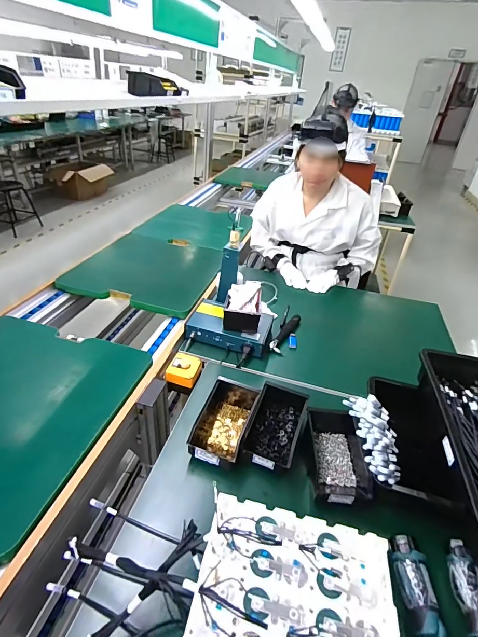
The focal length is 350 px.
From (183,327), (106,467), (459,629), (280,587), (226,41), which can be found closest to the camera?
(280,587)

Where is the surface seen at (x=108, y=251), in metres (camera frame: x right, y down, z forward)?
(-0.548, -0.284, 1.447)

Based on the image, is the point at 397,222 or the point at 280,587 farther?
the point at 397,222

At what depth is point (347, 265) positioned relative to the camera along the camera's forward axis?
1.376 meters

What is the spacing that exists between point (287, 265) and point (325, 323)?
0.331 m

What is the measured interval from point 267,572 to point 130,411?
0.434 meters

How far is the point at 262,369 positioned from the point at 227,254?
37.4 cm

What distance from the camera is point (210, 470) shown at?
2.353 feet

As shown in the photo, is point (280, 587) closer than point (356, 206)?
Yes

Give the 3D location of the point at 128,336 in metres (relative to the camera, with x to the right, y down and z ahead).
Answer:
(-0.513, 0.081, 1.621)

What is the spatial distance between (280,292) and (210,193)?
4.429 ft

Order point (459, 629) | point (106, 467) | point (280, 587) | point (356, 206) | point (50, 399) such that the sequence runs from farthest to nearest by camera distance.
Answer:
point (356, 206) → point (50, 399) → point (106, 467) → point (459, 629) → point (280, 587)

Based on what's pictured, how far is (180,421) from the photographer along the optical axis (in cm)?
78.4

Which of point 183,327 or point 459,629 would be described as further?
point 183,327

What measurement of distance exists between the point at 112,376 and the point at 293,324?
0.575 metres

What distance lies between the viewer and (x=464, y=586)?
56.6cm

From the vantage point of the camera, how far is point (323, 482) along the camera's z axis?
2.315 ft

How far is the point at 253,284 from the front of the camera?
1047mm

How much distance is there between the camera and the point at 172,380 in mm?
857

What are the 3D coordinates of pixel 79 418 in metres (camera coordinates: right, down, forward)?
(-0.371, 0.232, 0.814)

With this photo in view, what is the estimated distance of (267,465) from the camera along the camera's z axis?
0.695 metres

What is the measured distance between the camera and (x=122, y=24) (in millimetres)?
1186

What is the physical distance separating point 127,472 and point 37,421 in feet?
1.148
